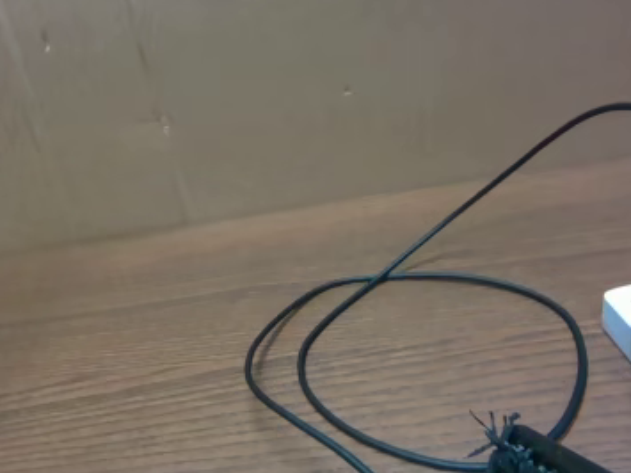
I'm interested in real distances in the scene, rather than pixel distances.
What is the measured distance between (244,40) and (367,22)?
116mm

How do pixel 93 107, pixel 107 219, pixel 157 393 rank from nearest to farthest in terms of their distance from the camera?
pixel 157 393, pixel 93 107, pixel 107 219

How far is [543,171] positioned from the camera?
609 millimetres

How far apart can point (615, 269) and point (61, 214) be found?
0.539 metres

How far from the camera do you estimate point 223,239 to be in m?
0.592

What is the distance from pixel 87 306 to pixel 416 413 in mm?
318

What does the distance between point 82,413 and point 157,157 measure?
30.9 centimetres

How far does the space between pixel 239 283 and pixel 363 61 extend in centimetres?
24.6

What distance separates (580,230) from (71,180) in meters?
0.498

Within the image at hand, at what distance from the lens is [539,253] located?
18.82 inches

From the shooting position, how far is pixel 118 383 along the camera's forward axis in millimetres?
407

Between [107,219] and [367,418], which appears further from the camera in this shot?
[107,219]

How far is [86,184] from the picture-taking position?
618 millimetres

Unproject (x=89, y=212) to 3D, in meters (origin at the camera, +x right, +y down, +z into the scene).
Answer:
(-0.260, -0.028, 0.633)

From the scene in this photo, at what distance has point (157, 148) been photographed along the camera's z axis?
1.980ft

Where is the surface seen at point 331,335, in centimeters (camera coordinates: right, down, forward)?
(1.0, 7.1, 42.3)

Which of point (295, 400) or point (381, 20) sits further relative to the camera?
point (381, 20)

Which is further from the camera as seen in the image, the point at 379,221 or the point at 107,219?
the point at 107,219

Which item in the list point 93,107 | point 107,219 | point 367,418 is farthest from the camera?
point 107,219

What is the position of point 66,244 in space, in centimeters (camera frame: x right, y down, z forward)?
(-29.6, 0.9, 64.9)

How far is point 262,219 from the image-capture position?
2.037 ft

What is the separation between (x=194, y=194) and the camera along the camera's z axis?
2.053ft

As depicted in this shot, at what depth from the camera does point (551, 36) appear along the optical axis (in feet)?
1.861
